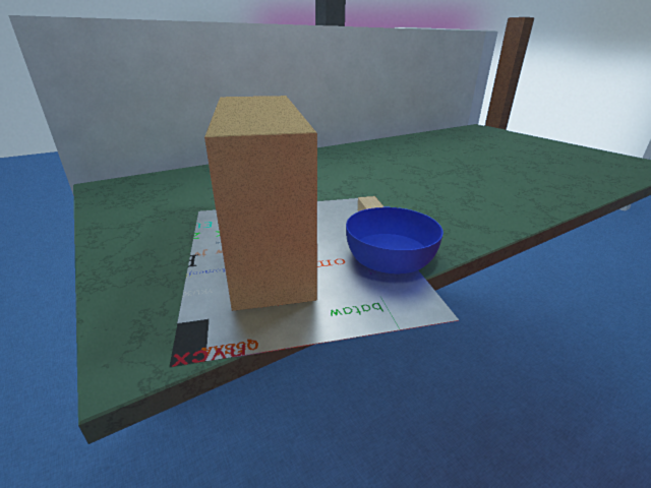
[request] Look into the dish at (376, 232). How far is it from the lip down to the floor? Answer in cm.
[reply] 4.0
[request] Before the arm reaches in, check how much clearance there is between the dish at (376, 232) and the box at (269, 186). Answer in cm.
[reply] 5.7
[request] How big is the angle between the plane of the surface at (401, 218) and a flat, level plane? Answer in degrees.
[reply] 83
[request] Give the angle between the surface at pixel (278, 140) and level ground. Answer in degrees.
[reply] 90
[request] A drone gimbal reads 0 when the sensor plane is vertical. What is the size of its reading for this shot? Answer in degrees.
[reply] 29
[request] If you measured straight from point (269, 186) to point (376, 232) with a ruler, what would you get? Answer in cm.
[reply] 25.9
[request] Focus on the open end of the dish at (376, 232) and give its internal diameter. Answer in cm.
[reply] 12.8
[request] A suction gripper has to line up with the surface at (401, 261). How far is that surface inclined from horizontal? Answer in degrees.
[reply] 80
